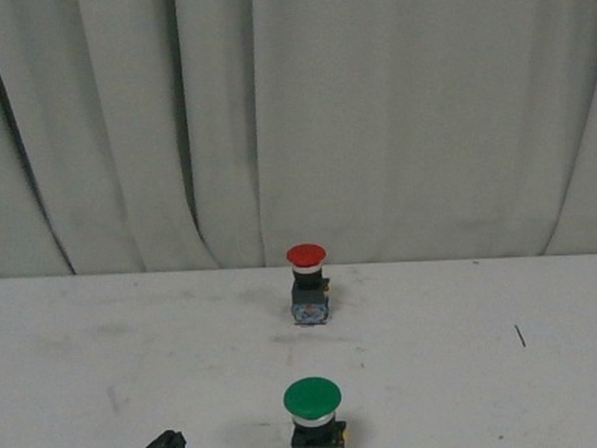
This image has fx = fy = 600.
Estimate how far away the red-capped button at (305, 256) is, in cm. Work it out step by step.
True span ≈ 3.8 cm
Endpoints: (286, 256), (325, 256)
Apparent span = 325 - 286 = 39 px
Distance = focal length · true span / apparent span = 600 · 3.8 / 39 = 58.5 cm
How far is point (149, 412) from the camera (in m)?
0.502
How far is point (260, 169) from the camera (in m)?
0.630
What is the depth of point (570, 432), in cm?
46.9
